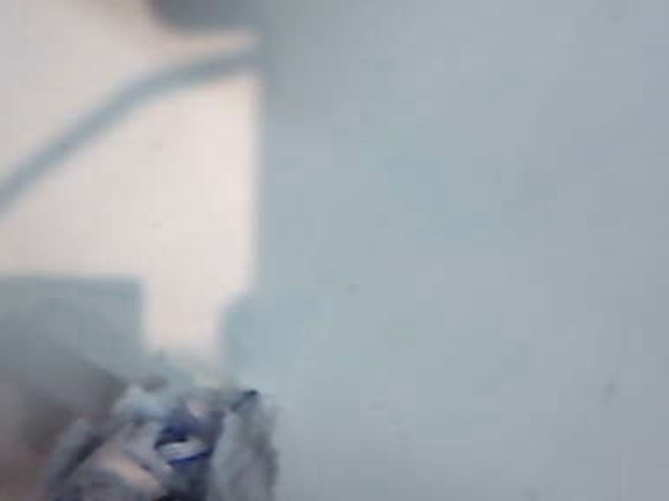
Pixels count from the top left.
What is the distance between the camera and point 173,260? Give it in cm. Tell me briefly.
Around 13.8 cm.
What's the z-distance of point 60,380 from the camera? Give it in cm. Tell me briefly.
Depth: 14.3 cm.
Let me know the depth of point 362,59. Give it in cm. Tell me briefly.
13.1 cm, roughly.
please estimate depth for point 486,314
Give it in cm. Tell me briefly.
It's about 13.9 cm away.
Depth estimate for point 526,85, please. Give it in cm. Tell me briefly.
I'd say 13.1 cm.
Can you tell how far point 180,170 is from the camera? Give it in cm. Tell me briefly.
It's about 13.5 cm away.
